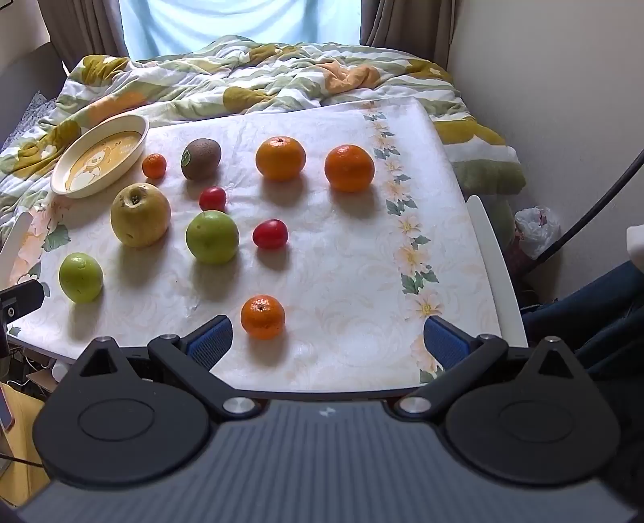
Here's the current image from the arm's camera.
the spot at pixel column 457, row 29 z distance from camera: 98cm
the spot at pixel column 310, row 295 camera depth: 27cm
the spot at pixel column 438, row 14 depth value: 101cm
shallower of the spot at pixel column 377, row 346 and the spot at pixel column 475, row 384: The spot at pixel column 475, row 384
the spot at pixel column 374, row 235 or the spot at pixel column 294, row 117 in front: The spot at pixel column 374, row 235
